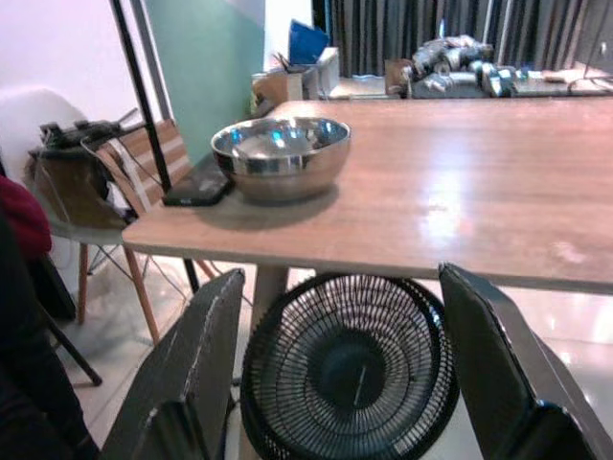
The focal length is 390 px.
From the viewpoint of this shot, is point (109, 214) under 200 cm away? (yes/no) Yes
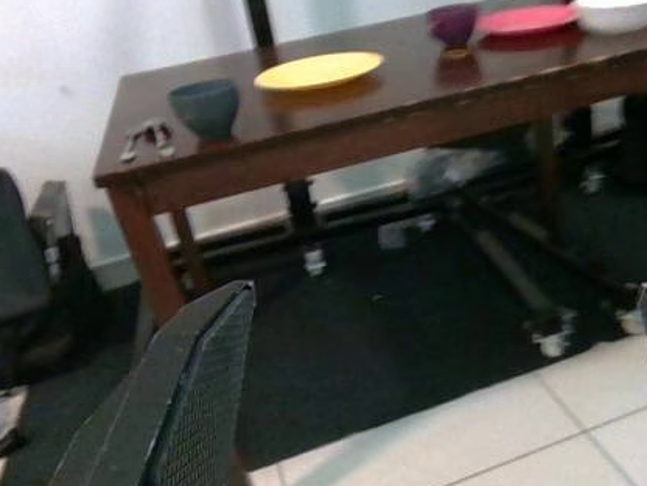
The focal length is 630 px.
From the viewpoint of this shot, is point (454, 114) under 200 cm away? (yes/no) Yes
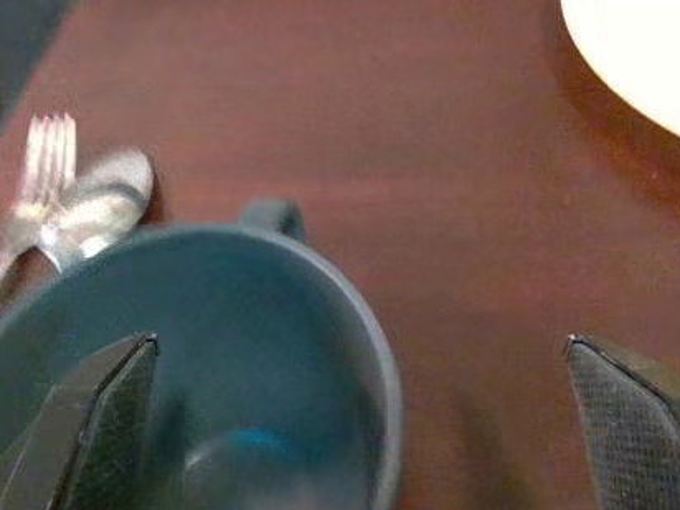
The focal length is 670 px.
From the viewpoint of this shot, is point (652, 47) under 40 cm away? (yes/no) Yes
